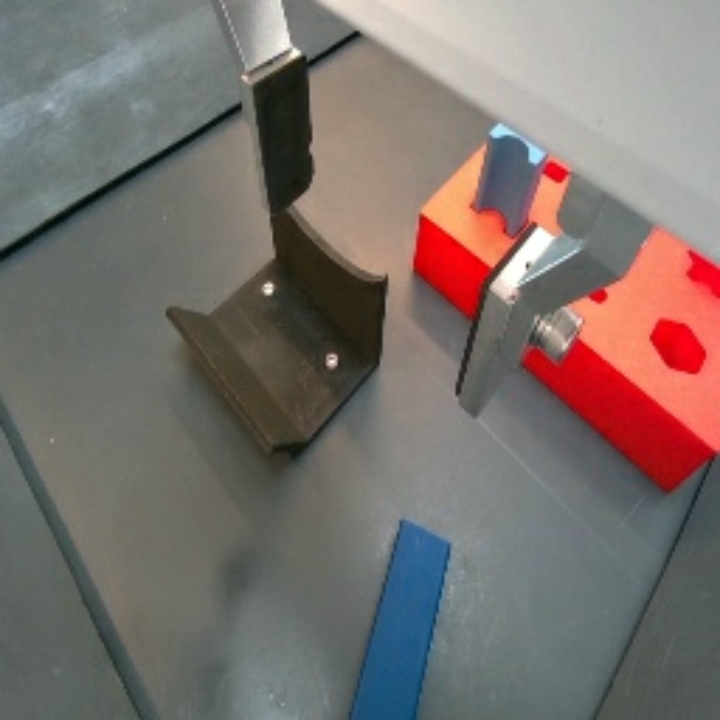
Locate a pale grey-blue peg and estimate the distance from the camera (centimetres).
(510,175), 32.6 centimetres
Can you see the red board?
yes
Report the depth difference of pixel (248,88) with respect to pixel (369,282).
-14.4 centimetres
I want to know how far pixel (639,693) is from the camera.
23.3 centimetres
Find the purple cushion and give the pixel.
The camera can't see the purple cushion from here.
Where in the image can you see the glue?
I can't see the glue here.
